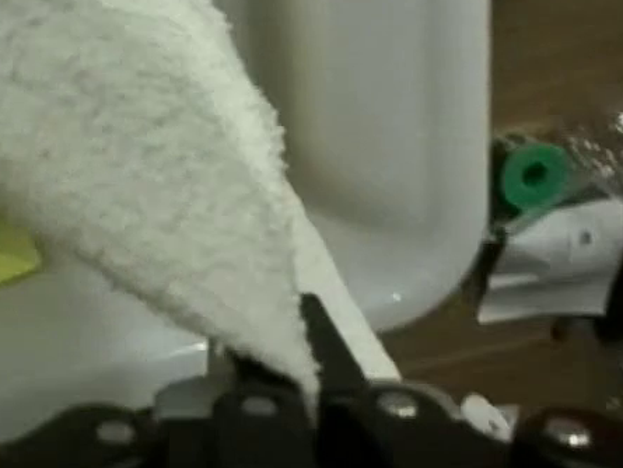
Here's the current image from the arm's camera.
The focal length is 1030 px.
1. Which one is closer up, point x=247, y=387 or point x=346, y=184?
Point x=247, y=387
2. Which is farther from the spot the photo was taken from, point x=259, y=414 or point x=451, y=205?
Point x=451, y=205
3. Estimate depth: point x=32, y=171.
13.6 cm
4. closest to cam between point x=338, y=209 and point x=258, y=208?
Point x=258, y=208
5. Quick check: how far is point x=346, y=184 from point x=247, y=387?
25.8 cm
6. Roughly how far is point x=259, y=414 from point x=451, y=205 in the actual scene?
22.1 cm
